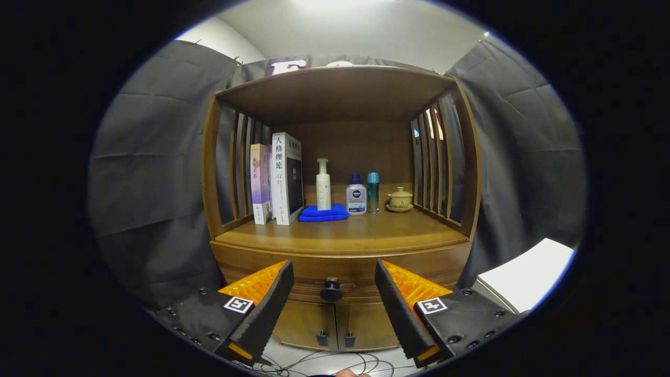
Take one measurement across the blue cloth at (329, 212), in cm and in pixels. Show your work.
Physical size ≈ 12.5 cm
Opposite edges: (300, 215), (346, 211)
Size in the image = √((346 - 300)² + (215 - 211)²) = 46 px
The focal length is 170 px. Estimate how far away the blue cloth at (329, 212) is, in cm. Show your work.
Depth = focal length × physical size / size in the image = 170 × 12.5 / 46 = 46.2 cm
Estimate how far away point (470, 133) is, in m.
0.235
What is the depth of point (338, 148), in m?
0.598
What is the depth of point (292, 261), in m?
0.271
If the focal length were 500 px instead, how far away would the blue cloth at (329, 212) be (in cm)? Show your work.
Depth = focal length × physical size / size in the image = 500 × 12.5 / 46 = 135.9 cm
